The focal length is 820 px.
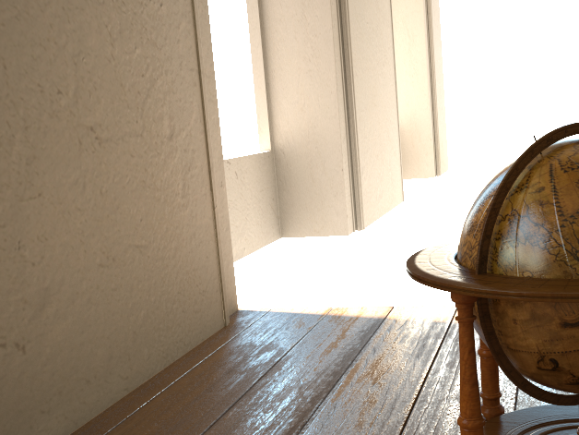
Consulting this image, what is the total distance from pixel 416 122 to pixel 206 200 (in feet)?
40.5

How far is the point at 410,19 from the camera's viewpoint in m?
17.5

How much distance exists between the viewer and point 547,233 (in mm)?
2509

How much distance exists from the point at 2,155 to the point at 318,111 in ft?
22.0

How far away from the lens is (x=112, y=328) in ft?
15.6

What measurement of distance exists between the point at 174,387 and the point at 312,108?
6.00 metres

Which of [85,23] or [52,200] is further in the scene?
[85,23]

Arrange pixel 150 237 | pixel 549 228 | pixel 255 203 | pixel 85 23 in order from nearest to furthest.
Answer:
1. pixel 549 228
2. pixel 85 23
3. pixel 150 237
4. pixel 255 203

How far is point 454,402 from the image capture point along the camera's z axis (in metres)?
4.23

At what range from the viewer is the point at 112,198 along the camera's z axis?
15.8 feet

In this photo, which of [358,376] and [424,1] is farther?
[424,1]

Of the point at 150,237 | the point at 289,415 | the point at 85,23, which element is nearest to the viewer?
the point at 289,415

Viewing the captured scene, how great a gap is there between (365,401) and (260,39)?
6812 millimetres

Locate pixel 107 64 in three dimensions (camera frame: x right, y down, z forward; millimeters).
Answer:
(-1051, -885, 4848)

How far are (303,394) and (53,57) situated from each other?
224 centimetres

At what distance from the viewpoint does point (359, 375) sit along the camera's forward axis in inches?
189

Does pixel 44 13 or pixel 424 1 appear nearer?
pixel 44 13

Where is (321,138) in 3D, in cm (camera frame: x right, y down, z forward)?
(40, -100, 1034)

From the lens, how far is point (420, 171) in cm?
1790

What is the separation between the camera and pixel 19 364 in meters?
3.95

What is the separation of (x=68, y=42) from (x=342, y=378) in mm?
2415

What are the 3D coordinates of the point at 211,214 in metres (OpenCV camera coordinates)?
(-0.58, -0.02, 6.15)

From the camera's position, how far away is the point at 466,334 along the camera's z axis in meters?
2.61
